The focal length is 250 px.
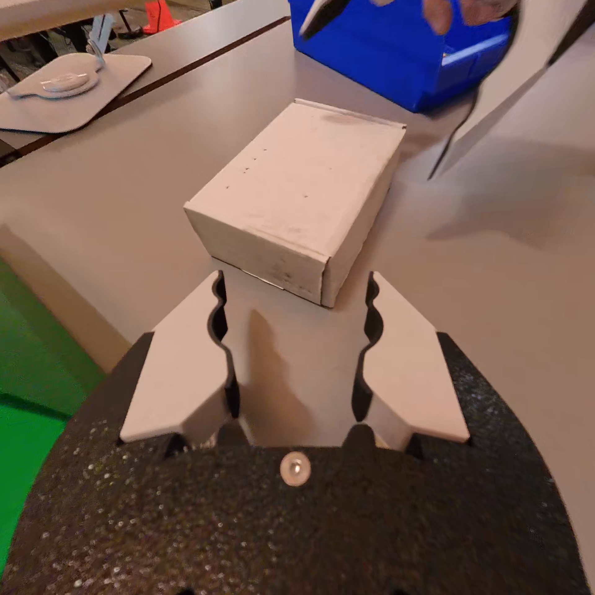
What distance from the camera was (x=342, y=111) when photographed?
0.699 ft

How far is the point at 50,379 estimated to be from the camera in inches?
3.64

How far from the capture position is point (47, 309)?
18.9 centimetres

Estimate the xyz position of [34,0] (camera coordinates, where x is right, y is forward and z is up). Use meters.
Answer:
(-0.243, 0.230, 0.274)

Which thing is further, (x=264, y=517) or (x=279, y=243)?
(x=279, y=243)

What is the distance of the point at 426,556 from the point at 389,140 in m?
0.227

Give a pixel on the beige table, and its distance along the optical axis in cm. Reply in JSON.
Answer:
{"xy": [96, 209], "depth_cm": 24.1}

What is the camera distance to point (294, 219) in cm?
15.5

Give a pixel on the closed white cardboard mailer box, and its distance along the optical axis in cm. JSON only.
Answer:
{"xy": [296, 193], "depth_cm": 16.6}

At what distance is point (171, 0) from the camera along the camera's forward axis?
117.57 inches

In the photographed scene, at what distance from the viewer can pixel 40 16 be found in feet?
0.796

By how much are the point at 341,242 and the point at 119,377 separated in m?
0.120

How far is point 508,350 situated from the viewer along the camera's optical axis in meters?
0.165

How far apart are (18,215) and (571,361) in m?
0.467

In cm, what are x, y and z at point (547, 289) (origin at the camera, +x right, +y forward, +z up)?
(18.7, 18.6, 0.6)

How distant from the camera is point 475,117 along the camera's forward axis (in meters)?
0.139

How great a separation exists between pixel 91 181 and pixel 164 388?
30.1 cm

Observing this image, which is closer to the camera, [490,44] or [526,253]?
[526,253]

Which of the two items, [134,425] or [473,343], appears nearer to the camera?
[134,425]

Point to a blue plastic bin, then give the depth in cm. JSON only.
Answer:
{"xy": [386, 58], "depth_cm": 29.9}
